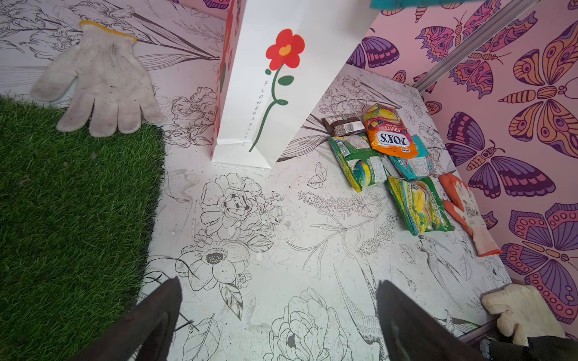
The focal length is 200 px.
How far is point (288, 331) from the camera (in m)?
0.290
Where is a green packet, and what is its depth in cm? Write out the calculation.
Location: (360, 161)
Endpoints: (349, 135), (372, 184)
Apparent span = √((372 - 349)² + (184 - 135)²) = 54 px
Physical span ≈ 12.0 cm
Distance = focal length · physical span / apparent span = 200 · 12.0 / 54 = 44.4 cm
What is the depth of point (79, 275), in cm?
21.9
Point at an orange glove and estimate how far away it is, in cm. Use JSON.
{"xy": [464, 211], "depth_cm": 56.0}
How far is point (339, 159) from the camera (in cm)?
45.5
